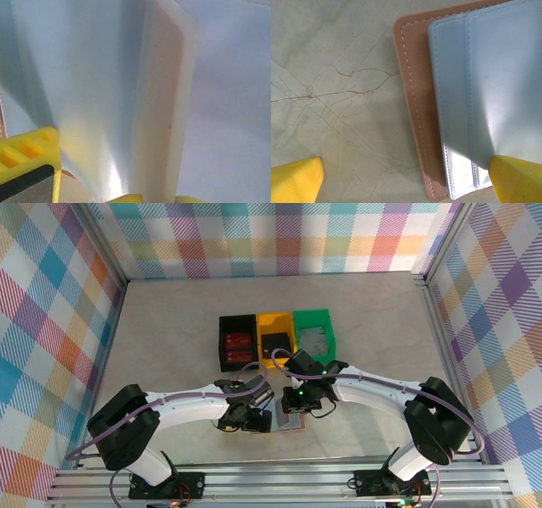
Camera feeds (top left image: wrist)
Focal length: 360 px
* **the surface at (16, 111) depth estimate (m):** 0.172
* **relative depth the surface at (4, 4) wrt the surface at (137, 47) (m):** 0.024
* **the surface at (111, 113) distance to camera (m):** 0.141
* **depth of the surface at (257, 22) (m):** 0.107
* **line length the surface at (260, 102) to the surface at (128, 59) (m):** 0.049
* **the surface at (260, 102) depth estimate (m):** 0.116
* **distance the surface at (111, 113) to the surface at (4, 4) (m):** 0.068
